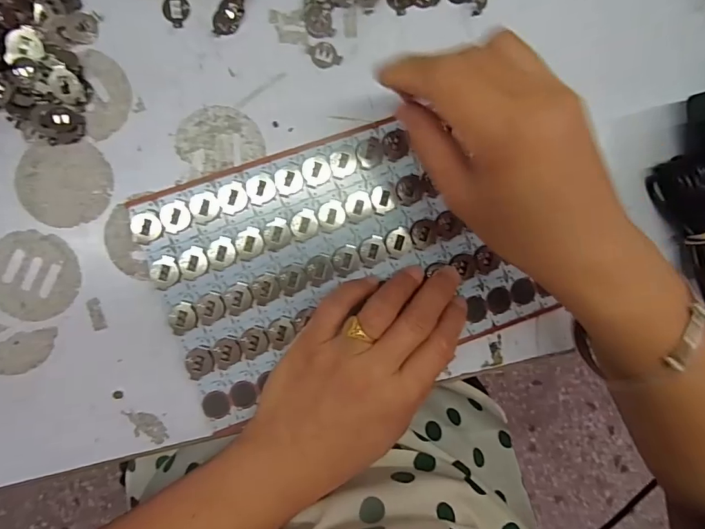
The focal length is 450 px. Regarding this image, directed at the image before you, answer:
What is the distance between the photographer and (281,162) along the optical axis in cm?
28.0

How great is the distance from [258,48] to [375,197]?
0.118 meters

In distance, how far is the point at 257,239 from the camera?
0.910ft

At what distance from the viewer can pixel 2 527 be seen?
970 millimetres

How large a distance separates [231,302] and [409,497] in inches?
6.54

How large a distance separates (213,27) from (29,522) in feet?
3.897

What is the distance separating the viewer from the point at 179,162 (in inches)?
10.72

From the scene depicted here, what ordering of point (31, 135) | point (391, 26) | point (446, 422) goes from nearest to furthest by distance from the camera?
point (31, 135) → point (391, 26) → point (446, 422)

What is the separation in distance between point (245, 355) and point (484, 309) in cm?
16.2

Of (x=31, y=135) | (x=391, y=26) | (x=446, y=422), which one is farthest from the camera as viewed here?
(x=446, y=422)

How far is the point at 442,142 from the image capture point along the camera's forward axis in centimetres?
21.7

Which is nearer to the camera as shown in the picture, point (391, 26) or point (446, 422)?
point (391, 26)

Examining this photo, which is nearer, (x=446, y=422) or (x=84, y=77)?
(x=84, y=77)

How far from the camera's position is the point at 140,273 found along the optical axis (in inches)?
10.71

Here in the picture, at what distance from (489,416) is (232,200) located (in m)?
0.293

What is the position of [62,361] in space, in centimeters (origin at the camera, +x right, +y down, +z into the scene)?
(-17.9, 6.0, 26.9)

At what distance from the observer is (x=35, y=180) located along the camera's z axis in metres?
0.258

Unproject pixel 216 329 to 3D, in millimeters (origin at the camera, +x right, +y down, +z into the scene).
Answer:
(-87, 41, 282)

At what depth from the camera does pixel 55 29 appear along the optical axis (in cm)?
25.1

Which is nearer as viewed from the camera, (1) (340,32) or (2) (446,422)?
(1) (340,32)

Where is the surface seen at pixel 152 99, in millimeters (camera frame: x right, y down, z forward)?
(-122, -101, 268)

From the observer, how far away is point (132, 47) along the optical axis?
26.4 centimetres

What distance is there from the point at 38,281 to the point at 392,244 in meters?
0.219
